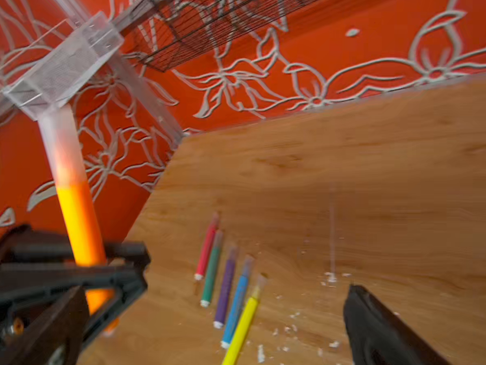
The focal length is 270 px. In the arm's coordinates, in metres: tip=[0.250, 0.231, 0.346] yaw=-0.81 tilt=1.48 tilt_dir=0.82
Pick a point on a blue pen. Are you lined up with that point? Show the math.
Blue pen: at (234, 313)
Where the gripper would land if lowered vertically: below the picture
Error right in the picture ~ -0.178 m
Error up in the picture ~ 0.175 m
Picture right, in the arm's axes = (cos(yaw), sin(yaw)) = (cos(-0.81), sin(-0.81)) = (0.689, -0.724)
Picture up, in the arm's axes = (-sin(yaw), cos(yaw)) = (0.724, 0.689)
Move = error right * picture right + error up * picture up = -0.178 * (0.689, -0.724) + 0.175 * (0.724, 0.689) = (0.004, 0.249) m
Goal = tip + move = (0.250, 0.231) + (0.004, 0.249) = (0.254, 0.480) m
Distance to move = sqrt(0.004**2 + 0.249**2) = 0.249 m
Lined up (within 0.02 m)? 0.249 >= 0.02, so no
